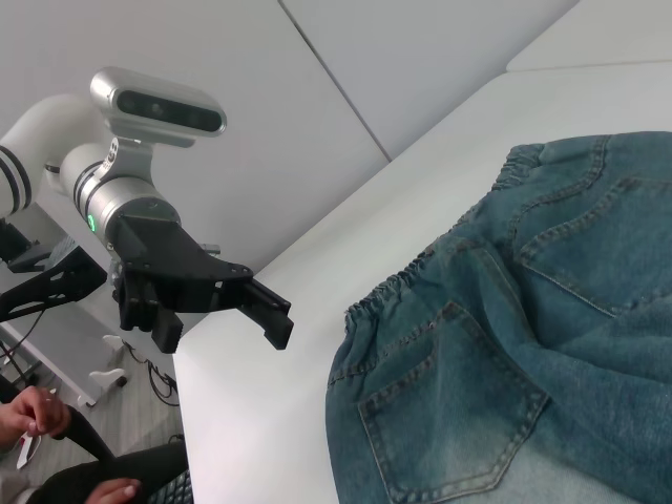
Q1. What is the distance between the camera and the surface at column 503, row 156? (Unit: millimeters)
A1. 655

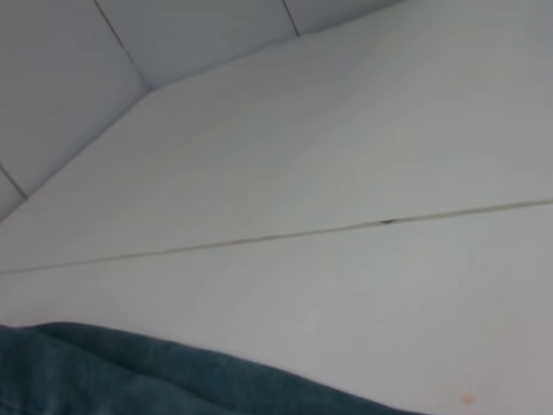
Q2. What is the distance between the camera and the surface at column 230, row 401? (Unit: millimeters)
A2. 305

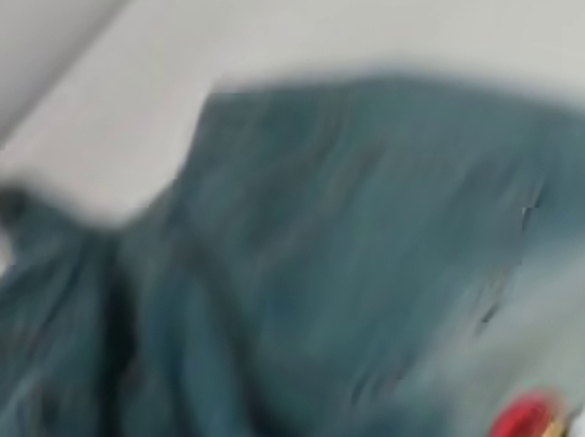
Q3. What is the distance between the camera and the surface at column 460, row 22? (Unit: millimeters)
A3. 551

